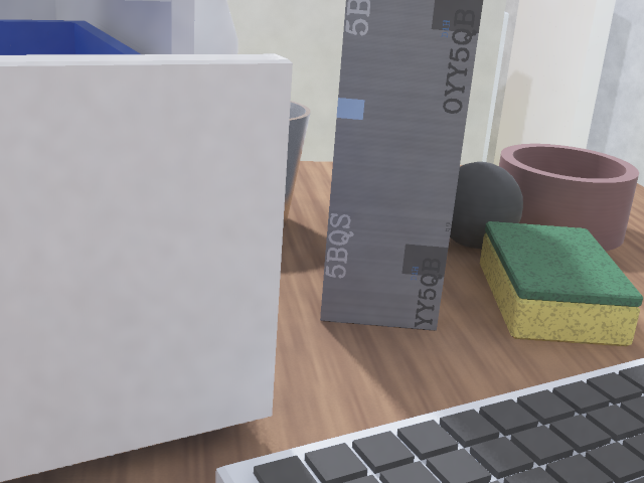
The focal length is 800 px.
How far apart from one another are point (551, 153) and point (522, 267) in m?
0.195

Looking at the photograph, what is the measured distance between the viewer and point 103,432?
270mm

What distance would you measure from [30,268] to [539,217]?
0.362 meters

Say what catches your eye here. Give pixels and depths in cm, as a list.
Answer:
- ball [483, 201]: 48.0 cm
- sponge [558, 285]: 39.6 cm

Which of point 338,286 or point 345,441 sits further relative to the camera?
point 338,286

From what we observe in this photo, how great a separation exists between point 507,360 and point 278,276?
0.495 feet

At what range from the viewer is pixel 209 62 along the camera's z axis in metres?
0.241

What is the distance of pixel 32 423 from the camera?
0.256 meters

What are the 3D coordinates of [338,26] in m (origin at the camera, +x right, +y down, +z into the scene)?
(0.020, -0.259, 0.966)

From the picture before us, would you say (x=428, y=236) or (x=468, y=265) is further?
(x=468, y=265)

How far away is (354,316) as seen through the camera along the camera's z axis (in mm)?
401

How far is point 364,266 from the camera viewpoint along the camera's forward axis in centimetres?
39.1

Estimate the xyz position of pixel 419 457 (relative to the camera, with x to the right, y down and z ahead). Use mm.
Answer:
(34, 76, 282)

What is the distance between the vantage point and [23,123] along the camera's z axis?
0.221 metres

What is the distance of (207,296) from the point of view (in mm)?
270

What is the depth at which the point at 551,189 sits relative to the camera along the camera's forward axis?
1.669ft

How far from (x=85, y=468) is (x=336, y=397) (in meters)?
0.106
